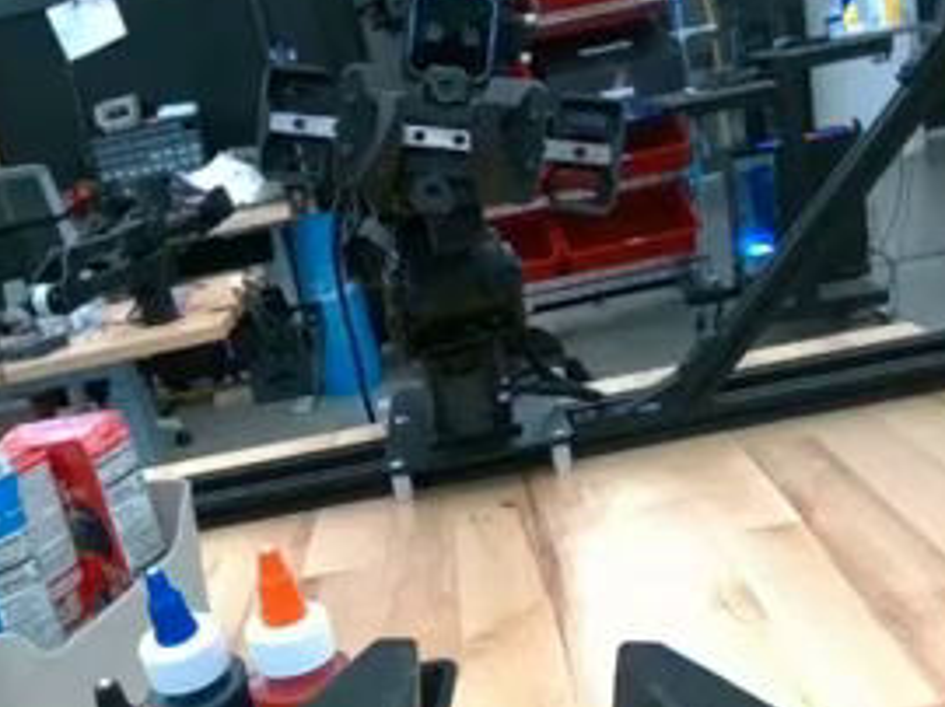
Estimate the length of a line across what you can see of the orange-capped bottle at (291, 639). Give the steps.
Real size ≈ 2.8 cm
Edge pixels: (246, 643), (333, 637)
Apparent size = sqrt((333 - 246)^2 + (643 - 637)^2) = 87 px
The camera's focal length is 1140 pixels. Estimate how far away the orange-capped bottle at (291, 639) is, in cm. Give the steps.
Depth = focal length * real size / apparent size = 1140 * 2.8 / 87 = 36.7 cm
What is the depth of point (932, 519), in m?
0.571
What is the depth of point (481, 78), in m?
0.585
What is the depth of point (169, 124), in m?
4.711
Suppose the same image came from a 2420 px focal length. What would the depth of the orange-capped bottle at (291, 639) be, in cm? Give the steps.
Depth = focal length * real size / apparent size = 2420 * 2.8 / 87 = 77.9 cm
